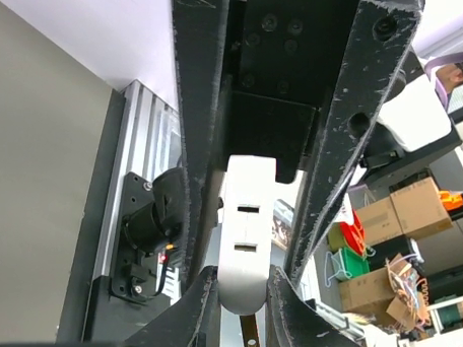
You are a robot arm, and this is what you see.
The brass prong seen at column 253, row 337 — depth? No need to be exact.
6 inches

